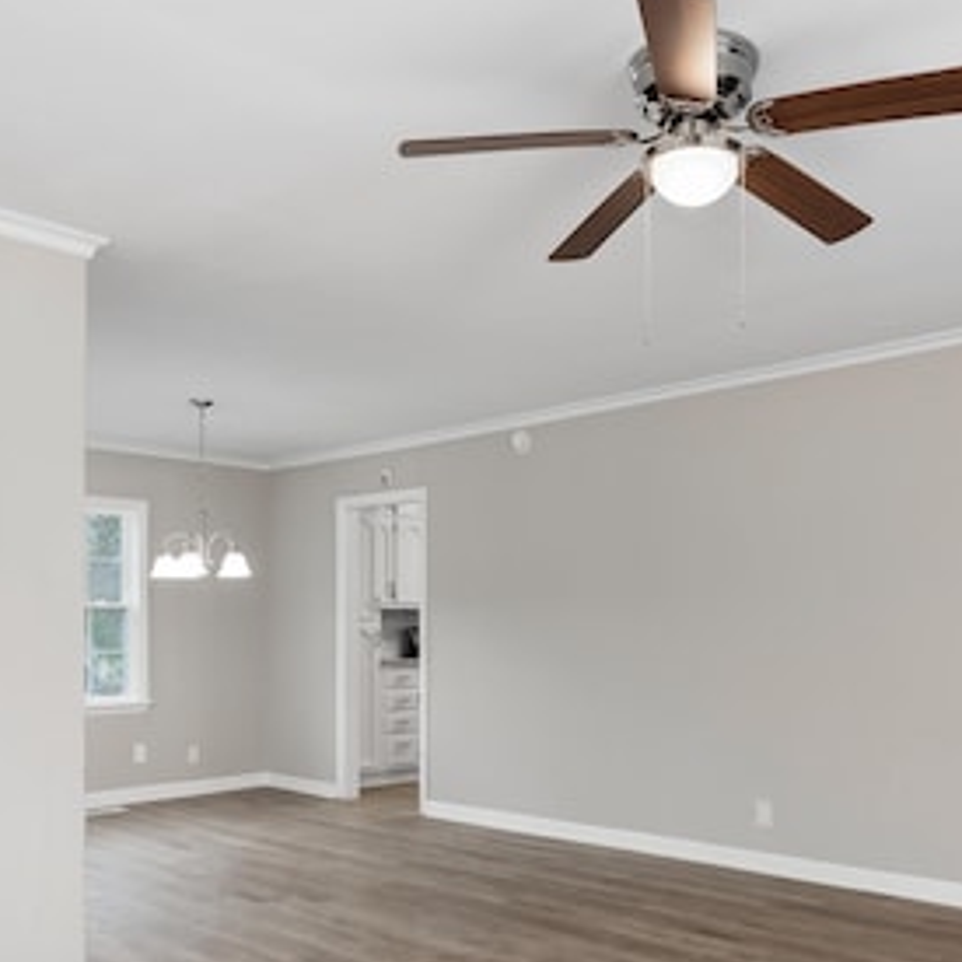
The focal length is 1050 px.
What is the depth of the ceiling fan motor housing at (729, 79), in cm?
240.9
